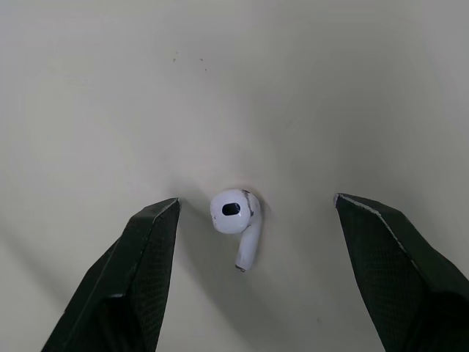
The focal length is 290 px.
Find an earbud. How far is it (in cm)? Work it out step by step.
Pixel: (235, 208)
Edges: (231, 189), (249, 269)
Span in pixels = √((249 − 231)² + (269 − 189)²) = 82 px
Actual span ≈ 3.1 cm
Distance = focal length × actual span ÷ span in pixels = 290 × 3.1 ÷ 82 = 11.0 cm
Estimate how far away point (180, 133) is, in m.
0.105
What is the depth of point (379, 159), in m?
0.100
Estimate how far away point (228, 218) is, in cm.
10.0
